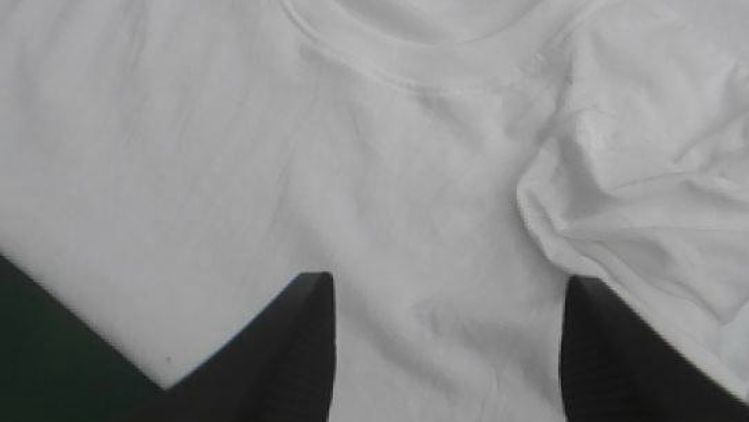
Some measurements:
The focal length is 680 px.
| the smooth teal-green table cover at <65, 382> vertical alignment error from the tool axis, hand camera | 13.1 cm down |
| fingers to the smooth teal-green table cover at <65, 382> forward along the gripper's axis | 14.1 cm |
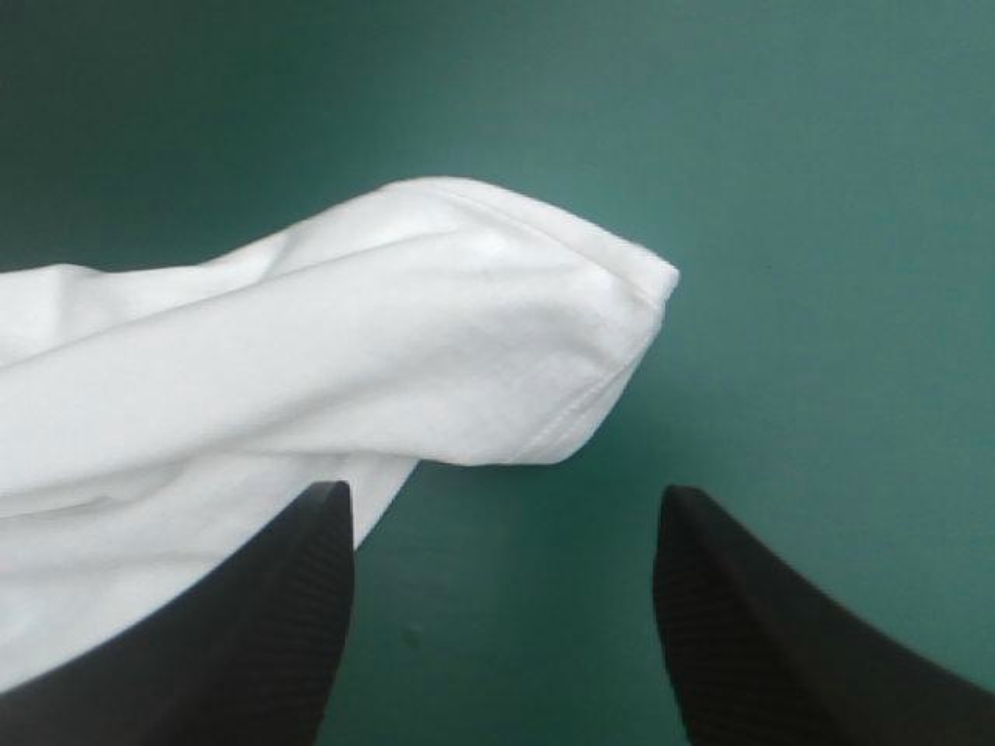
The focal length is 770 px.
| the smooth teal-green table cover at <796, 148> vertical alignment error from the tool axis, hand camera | 4.5 cm up |
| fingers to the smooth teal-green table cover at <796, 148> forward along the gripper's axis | 12.8 cm |
